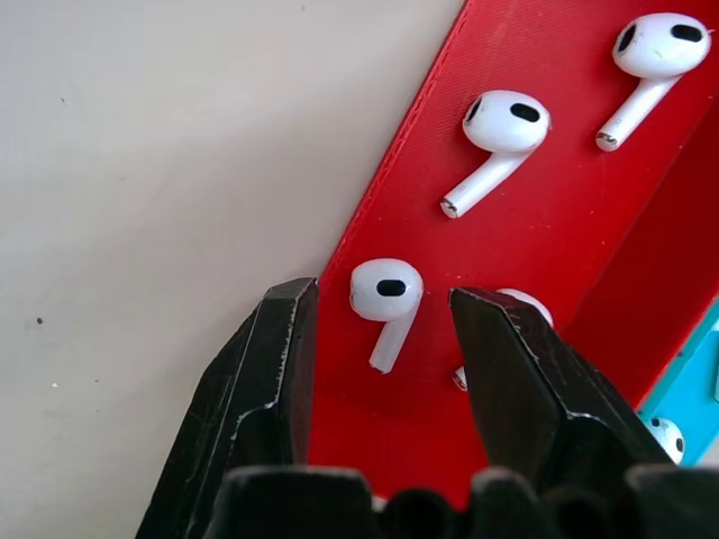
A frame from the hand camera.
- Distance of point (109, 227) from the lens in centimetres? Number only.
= 10.2
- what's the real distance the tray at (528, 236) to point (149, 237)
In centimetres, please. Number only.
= 9.5
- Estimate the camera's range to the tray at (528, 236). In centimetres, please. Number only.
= 11.8
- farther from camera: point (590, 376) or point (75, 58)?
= point (75, 58)
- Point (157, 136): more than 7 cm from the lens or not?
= Yes.
